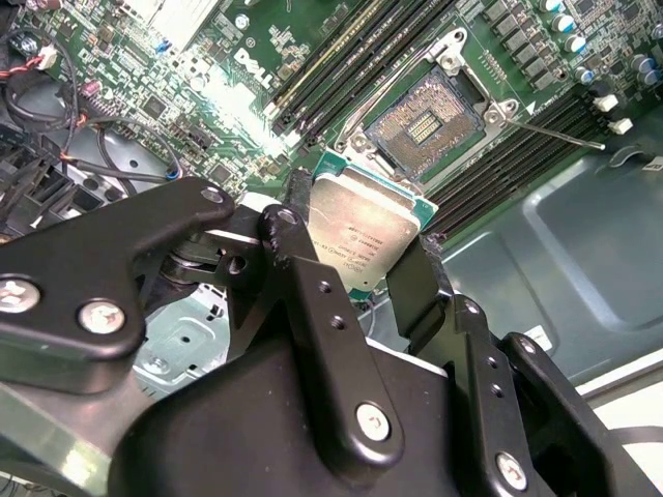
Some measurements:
The thin locking lever near (576, 139) appears at a camera distance of 26.4 cm.
The cpu near (368, 222) appears at a camera distance of 14.5 cm.
Point (561, 237) appears at a camera distance of 25.1 cm.
Point (160, 374) appears at a camera distance of 28.6 cm.
Point (259, 438) appears at a camera distance of 6.0 cm.
Point (487, 371) appears at a camera distance of 9.3 cm.
